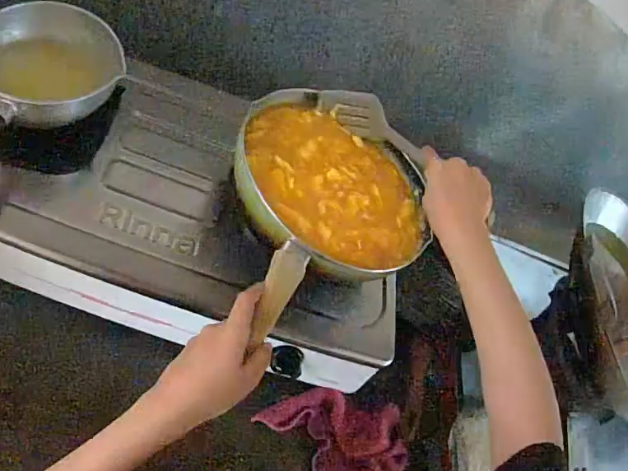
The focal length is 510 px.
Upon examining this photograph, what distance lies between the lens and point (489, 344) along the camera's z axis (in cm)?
45.1

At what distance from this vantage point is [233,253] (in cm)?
63.1

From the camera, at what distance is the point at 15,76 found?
551 mm

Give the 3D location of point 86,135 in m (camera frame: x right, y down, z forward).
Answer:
(-0.284, -0.127, 0.582)

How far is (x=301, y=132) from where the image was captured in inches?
26.95

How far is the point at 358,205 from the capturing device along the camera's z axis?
655 mm

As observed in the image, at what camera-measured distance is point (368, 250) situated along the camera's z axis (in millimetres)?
618

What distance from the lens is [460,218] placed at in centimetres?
52.8

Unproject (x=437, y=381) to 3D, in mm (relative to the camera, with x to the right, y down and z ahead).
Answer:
(207, 228, 766)

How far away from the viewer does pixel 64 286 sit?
540 millimetres

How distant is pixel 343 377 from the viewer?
0.689 m

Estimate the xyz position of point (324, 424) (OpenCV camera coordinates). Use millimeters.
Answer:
(27, 258, 668)
